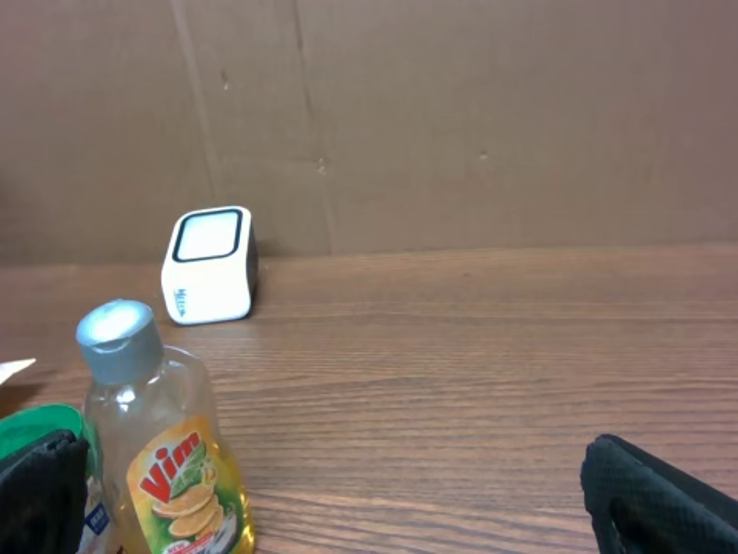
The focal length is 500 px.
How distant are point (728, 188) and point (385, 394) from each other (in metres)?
0.443

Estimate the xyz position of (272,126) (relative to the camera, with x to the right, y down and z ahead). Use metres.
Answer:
(-0.116, -0.179, 0.592)

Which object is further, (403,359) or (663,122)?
(663,122)

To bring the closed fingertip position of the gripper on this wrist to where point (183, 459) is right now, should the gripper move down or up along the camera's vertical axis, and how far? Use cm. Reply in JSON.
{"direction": "down", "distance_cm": 4.9}

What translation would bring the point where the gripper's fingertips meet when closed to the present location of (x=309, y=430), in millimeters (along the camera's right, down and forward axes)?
(-39, 78, 272)

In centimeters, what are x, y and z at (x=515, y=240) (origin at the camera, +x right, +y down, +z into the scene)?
(17.6, -4.3, 60.8)

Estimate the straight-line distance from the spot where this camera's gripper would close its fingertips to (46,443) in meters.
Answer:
0.052

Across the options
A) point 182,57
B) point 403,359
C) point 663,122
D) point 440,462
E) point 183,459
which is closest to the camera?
point 183,459

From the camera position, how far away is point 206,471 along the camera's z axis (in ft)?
0.778

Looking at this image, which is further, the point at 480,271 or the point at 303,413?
the point at 480,271

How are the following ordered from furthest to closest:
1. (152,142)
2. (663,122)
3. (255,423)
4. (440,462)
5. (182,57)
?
(152,142) > (182,57) > (663,122) > (255,423) > (440,462)

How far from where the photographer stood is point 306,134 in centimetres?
58.9

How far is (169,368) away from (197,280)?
29.1 centimetres

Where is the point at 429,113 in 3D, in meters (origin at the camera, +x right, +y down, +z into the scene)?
(0.067, -0.182, 0.558)

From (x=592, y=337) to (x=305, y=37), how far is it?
0.422 m

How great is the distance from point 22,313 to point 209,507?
19.60 inches

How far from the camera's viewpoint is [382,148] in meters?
0.583

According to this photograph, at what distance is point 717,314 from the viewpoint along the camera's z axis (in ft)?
1.470

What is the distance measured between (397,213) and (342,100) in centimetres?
14.7

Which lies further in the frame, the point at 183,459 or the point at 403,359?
the point at 403,359

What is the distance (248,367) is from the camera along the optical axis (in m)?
0.445

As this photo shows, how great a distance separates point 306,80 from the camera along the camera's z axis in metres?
0.562

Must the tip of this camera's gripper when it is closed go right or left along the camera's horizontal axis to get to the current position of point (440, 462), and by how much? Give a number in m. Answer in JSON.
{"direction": "right", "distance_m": 0.051}

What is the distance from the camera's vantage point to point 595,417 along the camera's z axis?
0.351 metres

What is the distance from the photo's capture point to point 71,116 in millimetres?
625

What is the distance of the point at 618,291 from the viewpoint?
0.499 meters

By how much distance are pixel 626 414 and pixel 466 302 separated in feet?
0.623
